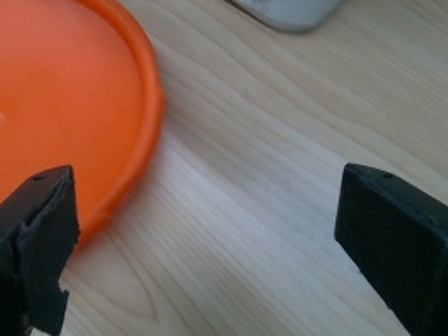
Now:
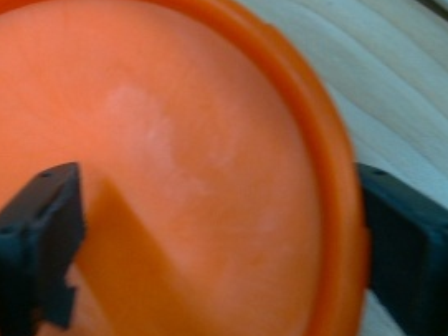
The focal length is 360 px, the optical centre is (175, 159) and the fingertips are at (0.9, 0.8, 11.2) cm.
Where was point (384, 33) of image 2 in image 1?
[196, 13]
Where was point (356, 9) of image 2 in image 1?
[180, 1]
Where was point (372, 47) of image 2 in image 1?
[189, 21]
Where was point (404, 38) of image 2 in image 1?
[207, 15]
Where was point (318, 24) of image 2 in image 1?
[158, 10]
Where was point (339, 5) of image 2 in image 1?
[170, 0]
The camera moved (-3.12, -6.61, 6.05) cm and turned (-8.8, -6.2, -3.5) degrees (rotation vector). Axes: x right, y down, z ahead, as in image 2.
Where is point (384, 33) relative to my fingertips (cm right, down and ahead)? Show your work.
Match in image 1: (196, 13)
Lens distortion: small
Without the rotation = (196, 13) rotated by (8.8, 6.2, 3.5) degrees = (250, -56)
Shift in x = 250 - 384 = -134 px
Pixels from centre = 250 - 175 = 75 px
Depth = (focal length · move right - pixels from centre · move ahead) / shift = (360 · (-3.12) - 75 · 6.05) / (-134) = (-1123.2 - 453.75) / (-134) = -1576.95 / (-134) = 11.8 cm
Right of the camera = (x - centre x) · depth / focal length = (384 - 175) · 11.8 / 360 = 6.9 cm
Down from the camera = (y - centre y) · depth / focal length = (33 - 159) · 11.8 / 360 = -4.1 cm
Offset = (right, down, depth) - fingertips = (6.9, -4.1, 11.8) - (0.9, 0.8, 11.2) = (6.0, -4.9, 0.6) cm
Would closing now pinch that exact spot? no
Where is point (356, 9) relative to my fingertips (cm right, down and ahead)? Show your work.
Match in image 1: (180, 1)
Lens distortion: small
Without the rotation = (180, 1) rotated by (8.8, 6.2, 3.5) degrees = (234, -70)
Shift in x = 234 - 356 = -122 px
Pixels from centre = 234 - 175 = 59 px
Depth = (focal length · move right - pixels from centre · move ahead) / shift = (360 · (-3.12) - 59 · 6.05) / (-122) = (-1123.2 - 356.95) / (-122) = -1480.15 / (-122) = 12.1 cm
Right of the camera = (x - centre x) · depth / focal length = (356 - 175) · 12.1 / 360 = 6.1 cm
Down from the camera = (y - centre y) · depth / focal length = (9 - 159) · 12.1 / 360 = -5.0 cm
Offset = (right, down, depth) - fingertips = (6.1, -5.0, 12.1) - (0.9, 0.8, 11.2) = (5.2, -5.8, 0.9) cm
Would closing now pinch that exact spot? no
